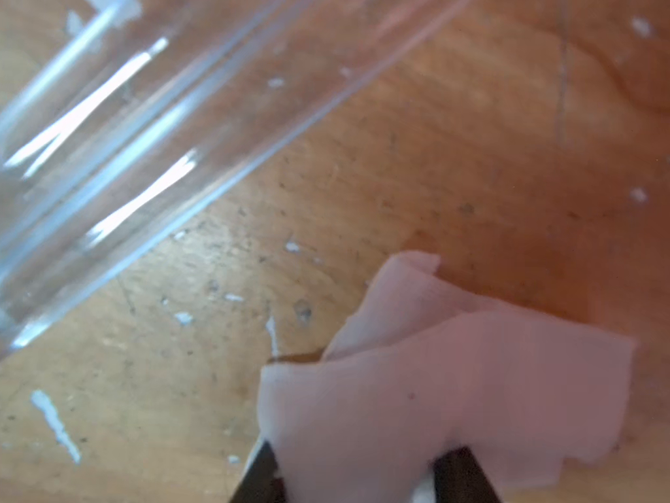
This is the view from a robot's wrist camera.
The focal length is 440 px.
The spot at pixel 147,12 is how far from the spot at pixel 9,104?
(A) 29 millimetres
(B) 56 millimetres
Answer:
(A)
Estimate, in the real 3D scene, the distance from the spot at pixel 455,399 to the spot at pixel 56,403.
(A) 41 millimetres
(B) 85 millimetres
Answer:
(B)
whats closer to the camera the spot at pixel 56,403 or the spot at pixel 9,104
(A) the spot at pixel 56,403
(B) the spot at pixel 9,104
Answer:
(B)
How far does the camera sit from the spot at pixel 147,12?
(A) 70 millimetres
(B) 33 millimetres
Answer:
(A)
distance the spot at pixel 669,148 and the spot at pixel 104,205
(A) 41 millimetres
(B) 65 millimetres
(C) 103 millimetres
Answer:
(C)
